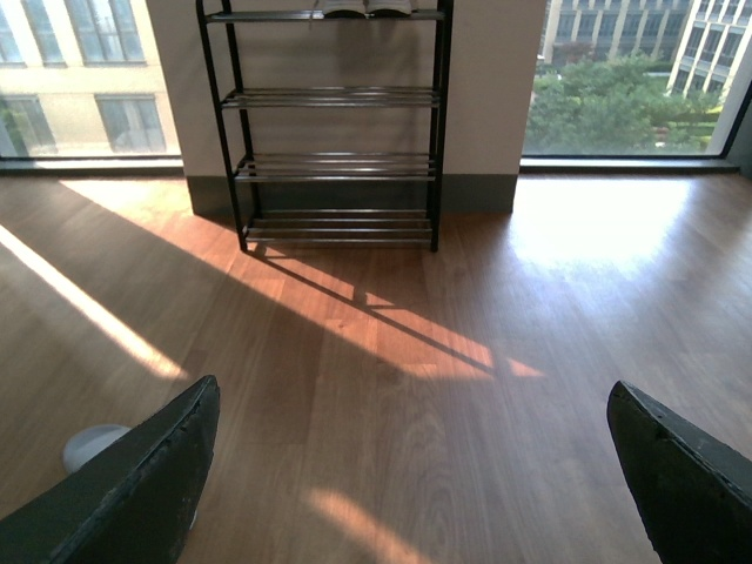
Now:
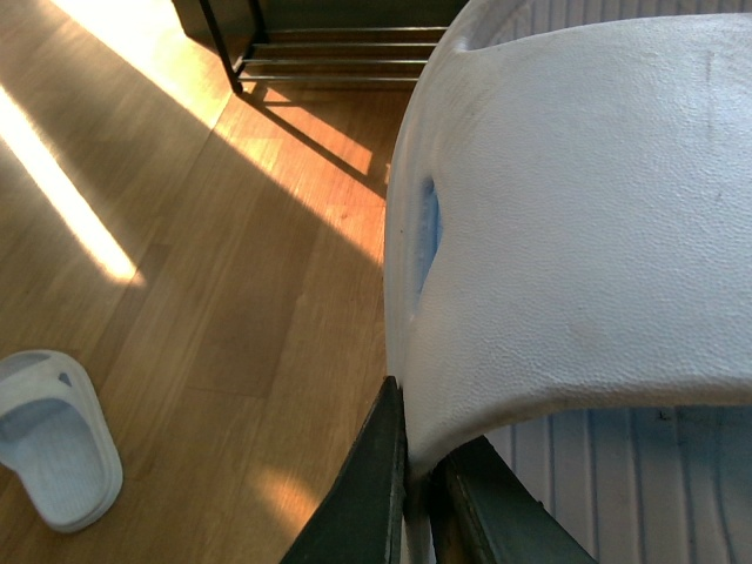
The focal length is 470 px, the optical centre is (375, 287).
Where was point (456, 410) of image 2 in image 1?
moved
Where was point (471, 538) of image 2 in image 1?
on the gripper
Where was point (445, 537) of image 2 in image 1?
on the gripper
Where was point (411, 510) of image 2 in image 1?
on the gripper
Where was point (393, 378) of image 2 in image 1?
on the gripper
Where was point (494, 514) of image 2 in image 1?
on the gripper
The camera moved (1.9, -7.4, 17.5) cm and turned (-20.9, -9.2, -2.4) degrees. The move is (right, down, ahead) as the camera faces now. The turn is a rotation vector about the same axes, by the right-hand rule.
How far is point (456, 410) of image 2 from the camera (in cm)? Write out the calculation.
In image 1: it moved, so can't triangulate
Estimated depth ≈ 6.5 cm
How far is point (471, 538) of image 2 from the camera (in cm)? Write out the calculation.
In image 1: it moves with the camera, so can't triangulate
Estimated depth ≈ 5.9 cm
